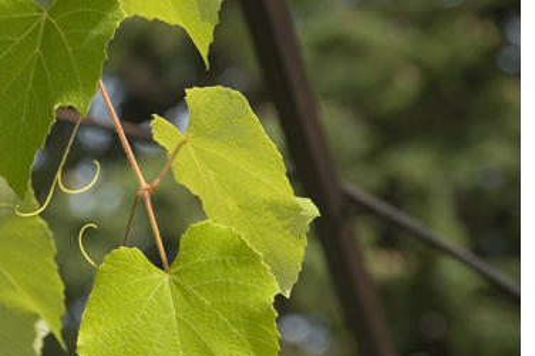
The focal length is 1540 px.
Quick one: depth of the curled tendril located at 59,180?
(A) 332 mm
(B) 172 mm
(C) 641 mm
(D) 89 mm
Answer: C
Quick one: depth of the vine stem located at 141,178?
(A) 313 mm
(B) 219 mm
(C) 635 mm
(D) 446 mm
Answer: C
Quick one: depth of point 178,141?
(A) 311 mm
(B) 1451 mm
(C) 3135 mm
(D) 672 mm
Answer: D
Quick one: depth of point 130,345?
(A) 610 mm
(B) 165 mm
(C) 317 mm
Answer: A
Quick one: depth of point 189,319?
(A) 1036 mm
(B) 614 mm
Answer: B
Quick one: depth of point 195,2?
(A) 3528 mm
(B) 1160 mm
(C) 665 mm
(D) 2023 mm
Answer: C
